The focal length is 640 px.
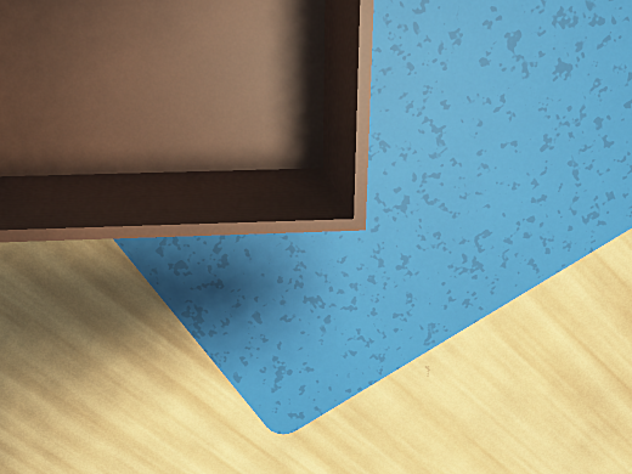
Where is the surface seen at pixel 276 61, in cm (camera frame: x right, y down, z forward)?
(-1.3, -5.9, 21.4)

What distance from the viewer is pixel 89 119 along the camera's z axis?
212mm

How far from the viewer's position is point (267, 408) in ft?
0.856

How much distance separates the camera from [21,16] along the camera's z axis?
200 mm

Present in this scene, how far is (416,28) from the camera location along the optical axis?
0.220 m

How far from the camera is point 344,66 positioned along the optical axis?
0.582ft

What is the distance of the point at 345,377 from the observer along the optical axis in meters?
0.261

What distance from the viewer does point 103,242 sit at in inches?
9.15

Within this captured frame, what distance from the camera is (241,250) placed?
0.779ft

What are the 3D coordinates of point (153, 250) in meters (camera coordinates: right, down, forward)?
(-0.060, 0.005, 0.233)

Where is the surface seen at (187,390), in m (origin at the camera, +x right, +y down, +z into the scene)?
(-0.052, 0.062, 0.257)

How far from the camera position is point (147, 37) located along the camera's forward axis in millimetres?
207

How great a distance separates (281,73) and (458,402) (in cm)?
15.6
